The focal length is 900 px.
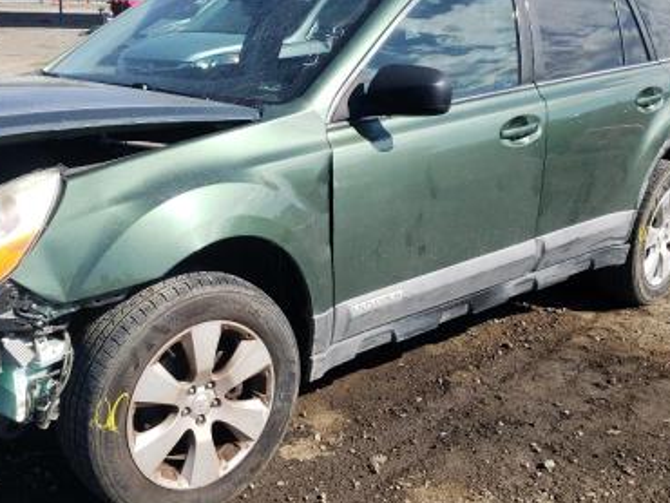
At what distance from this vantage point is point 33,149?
10.1ft

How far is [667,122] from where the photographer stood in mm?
4832

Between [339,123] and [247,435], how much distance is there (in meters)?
1.15

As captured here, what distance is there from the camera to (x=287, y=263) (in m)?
3.18

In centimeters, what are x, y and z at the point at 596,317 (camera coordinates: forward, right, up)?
(514, 146, -37)

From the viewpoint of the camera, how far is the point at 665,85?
15.8ft

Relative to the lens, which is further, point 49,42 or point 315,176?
point 49,42

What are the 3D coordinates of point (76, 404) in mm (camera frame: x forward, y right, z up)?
(2634, -774, -459)

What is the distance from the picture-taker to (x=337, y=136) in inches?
126

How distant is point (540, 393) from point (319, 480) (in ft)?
4.31

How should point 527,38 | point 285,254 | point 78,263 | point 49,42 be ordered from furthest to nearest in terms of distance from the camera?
point 49,42 → point 527,38 → point 285,254 → point 78,263

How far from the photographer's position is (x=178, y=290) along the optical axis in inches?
110

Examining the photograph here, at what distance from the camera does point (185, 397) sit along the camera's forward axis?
2887 millimetres

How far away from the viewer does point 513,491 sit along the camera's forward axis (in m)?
3.35

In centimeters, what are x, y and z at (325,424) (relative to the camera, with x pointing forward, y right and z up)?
(375, -4, -72)

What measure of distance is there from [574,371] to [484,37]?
167 cm

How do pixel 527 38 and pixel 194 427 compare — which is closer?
pixel 194 427

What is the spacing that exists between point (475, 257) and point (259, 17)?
1365 mm

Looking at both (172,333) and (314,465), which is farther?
(314,465)

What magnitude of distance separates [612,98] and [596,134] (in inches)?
8.8

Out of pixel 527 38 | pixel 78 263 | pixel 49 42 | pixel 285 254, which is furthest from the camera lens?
pixel 49 42

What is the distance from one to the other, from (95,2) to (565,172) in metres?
47.8

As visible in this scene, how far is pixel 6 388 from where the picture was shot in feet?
8.23
